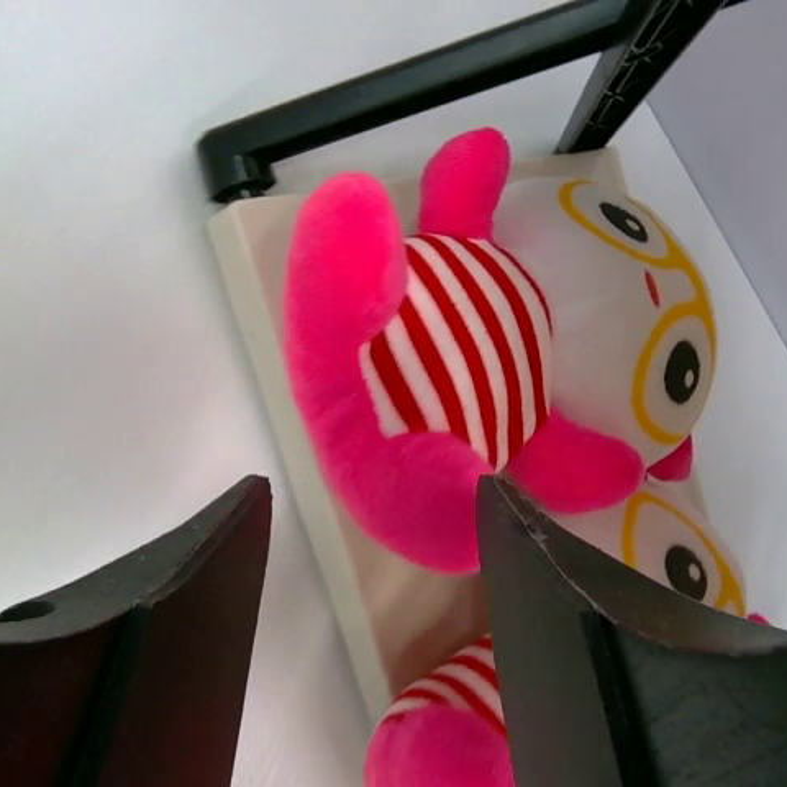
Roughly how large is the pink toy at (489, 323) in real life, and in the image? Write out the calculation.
Actual span ≈ 12.6 cm
Opposite edges: (423, 174), (572, 512)
Span in pixels = √((572 − 423)² + (512 − 174)²) = 369 px
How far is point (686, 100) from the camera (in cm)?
43.5
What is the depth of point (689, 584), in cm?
23.3
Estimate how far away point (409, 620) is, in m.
0.246
